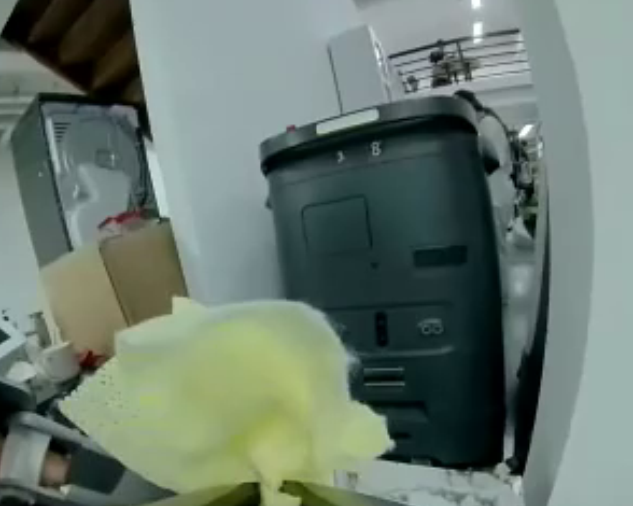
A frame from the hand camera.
**Question:** Depth of the surface at (95, 352) from the viewer? Reply in plain English.
**Answer:** The camera sees the surface at (95, 352) at a depth of 0.833 metres.

**Question:** Give a pixel on the yellow cloth, and its distance along the optical axis in metres. Not visible? Then just say "not visible".
**Answer:** (233, 384), 0.103 metres

